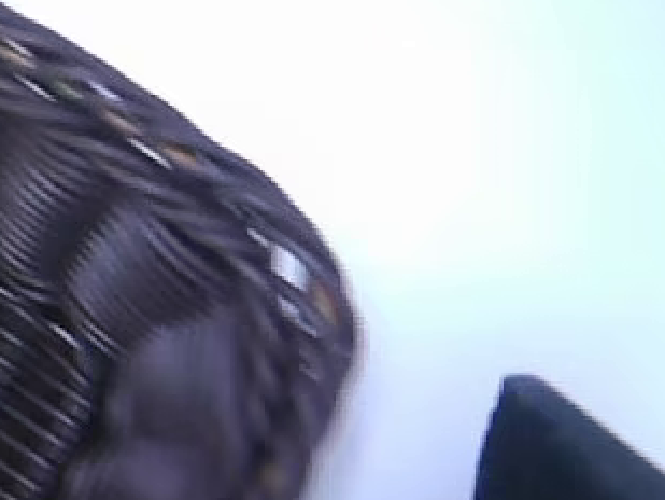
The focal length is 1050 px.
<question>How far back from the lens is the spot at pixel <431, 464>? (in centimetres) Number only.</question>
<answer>25.5</answer>
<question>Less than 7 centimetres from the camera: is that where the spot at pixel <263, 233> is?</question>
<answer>No.</answer>
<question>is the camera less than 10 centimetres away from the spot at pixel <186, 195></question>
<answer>No.</answer>
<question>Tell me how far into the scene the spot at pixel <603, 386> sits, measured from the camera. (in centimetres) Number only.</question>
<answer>26.3</answer>
